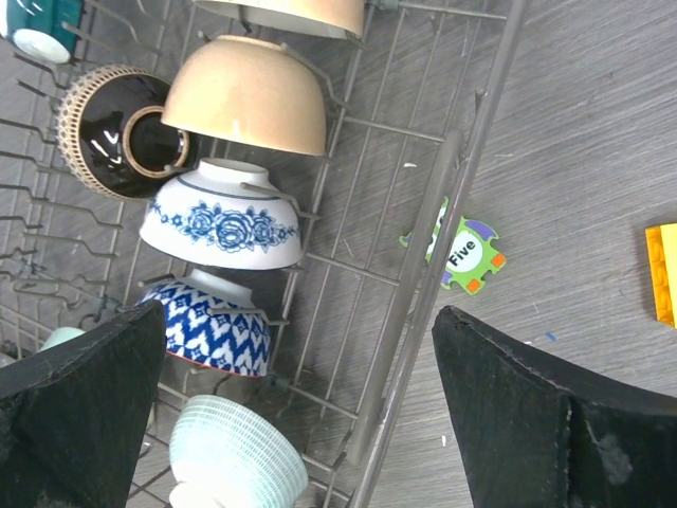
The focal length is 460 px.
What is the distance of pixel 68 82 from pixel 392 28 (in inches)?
13.86

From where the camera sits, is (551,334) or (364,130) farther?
(364,130)

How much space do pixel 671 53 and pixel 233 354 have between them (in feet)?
1.163

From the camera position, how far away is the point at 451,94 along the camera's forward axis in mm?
362

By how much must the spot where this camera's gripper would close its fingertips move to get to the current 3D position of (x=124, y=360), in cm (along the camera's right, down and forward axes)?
(-4.1, 0.7, -3.7)

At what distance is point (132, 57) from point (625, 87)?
1.425 feet

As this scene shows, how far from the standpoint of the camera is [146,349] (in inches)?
5.04

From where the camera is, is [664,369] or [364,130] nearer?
[664,369]

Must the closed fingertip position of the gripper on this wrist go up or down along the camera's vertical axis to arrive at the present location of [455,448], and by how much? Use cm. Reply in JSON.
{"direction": "down", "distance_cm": 13.2}

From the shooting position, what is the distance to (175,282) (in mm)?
326

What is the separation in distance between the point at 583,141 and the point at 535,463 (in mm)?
306

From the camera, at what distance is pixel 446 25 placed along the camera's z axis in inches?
14.29

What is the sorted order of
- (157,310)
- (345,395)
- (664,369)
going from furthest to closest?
(345,395)
(664,369)
(157,310)

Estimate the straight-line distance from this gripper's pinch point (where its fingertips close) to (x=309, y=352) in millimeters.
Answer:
260

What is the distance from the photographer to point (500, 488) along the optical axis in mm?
102

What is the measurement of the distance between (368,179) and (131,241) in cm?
25.5

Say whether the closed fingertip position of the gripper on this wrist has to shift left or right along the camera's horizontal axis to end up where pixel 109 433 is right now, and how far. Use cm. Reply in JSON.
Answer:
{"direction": "left", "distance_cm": 4.1}

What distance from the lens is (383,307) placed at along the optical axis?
379 mm

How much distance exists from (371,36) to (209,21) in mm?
161

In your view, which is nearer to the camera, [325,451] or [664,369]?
[664,369]

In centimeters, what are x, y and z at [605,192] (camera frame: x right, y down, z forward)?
(18.5, -4.3, 33.1)

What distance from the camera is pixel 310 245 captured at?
39.8 centimetres

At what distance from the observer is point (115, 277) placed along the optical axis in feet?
1.531

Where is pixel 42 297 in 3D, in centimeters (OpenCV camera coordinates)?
(-32.7, 4.8, 48.0)

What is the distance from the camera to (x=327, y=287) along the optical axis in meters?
0.393

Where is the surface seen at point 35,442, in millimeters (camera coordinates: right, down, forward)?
(-52, 33, 75)

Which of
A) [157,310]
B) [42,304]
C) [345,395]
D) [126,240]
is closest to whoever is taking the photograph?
[157,310]
